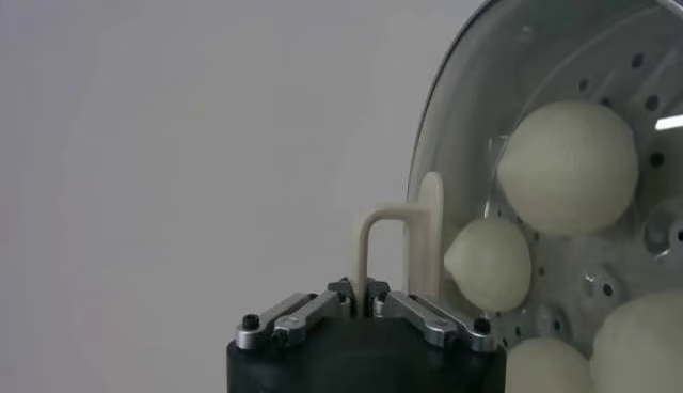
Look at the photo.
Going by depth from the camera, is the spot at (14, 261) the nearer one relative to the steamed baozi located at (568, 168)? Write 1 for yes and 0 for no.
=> 0
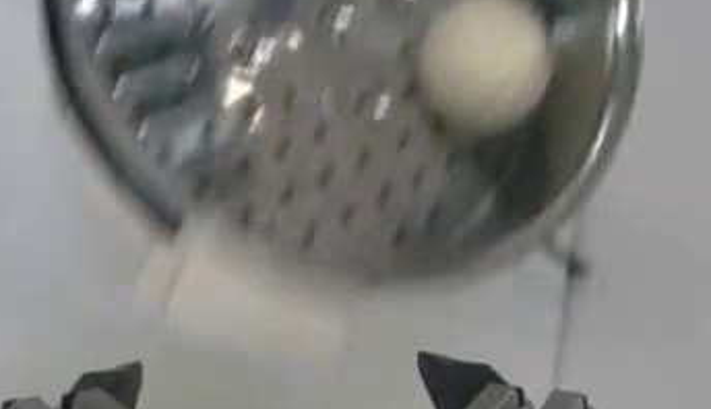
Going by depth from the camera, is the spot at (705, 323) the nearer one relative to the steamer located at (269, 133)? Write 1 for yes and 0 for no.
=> 0
